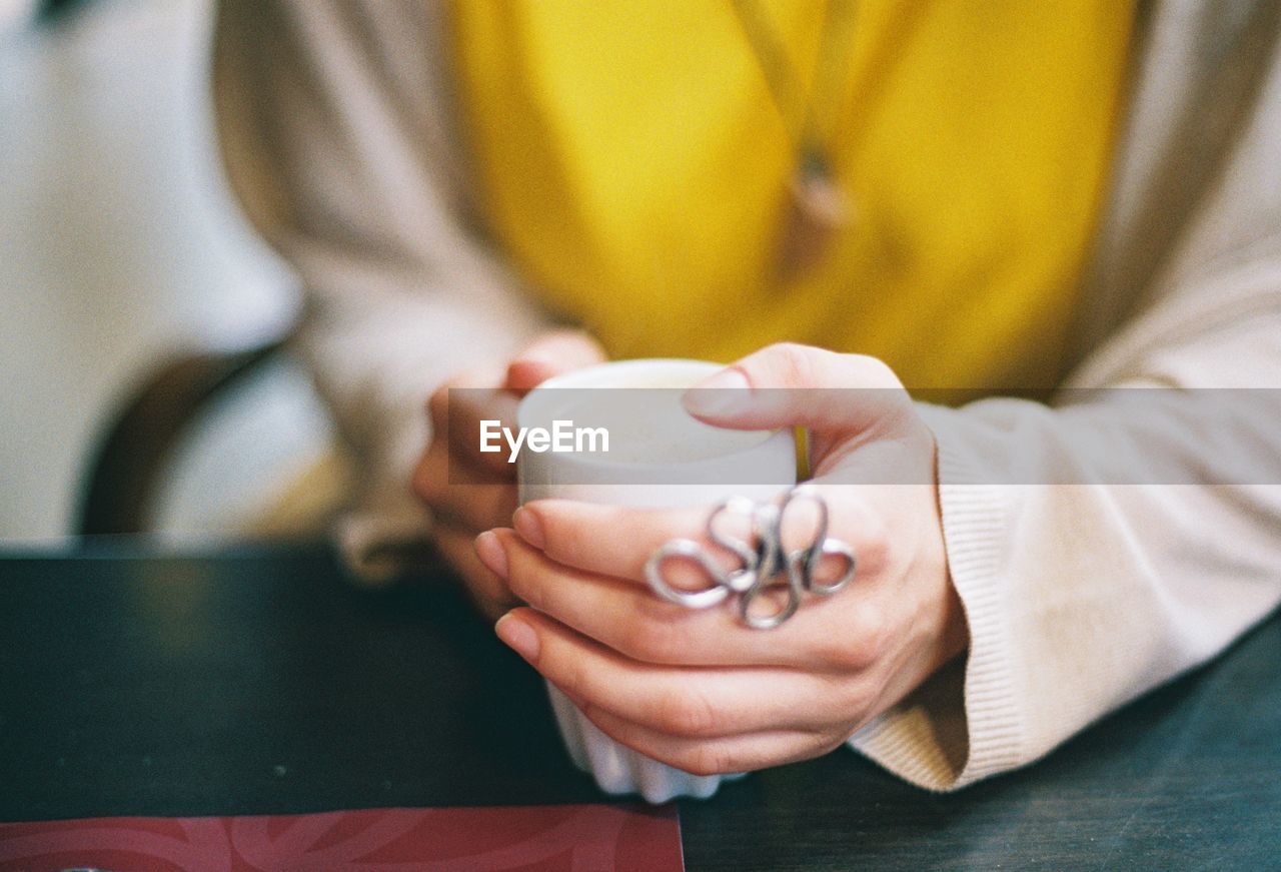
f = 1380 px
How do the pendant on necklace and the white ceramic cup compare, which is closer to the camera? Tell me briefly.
the white ceramic cup
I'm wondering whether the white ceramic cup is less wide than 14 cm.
Yep.
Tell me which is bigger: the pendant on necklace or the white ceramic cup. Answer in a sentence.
The white ceramic cup is bigger.
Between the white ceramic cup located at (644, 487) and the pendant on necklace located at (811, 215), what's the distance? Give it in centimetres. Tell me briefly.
Around 23.3 cm.
